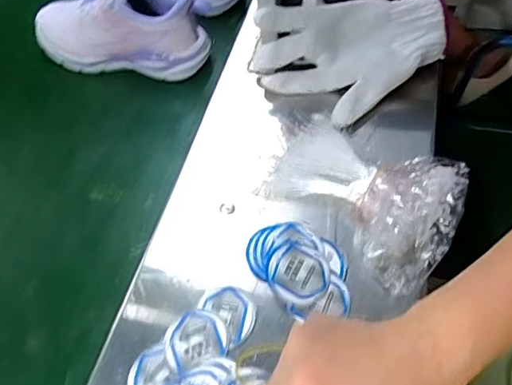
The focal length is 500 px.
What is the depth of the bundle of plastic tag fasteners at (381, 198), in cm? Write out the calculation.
Edges: (272, 170), (453, 239)
Actual size ~ 17.2 cm
Apparent size = sqrt((453 - 272)**2 + (239 - 170)**2) = 194 px
Depth = focal length * actual size / apparent size = 500 * 17.2 / 194 = 44.3 cm
